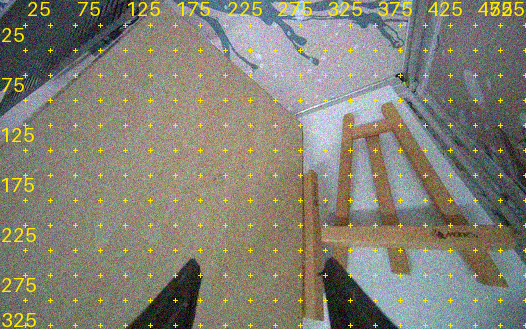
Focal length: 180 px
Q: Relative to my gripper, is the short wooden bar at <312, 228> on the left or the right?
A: right
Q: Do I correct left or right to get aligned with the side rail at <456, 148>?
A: right
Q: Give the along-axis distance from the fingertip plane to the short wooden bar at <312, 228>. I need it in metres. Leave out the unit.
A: 0.136
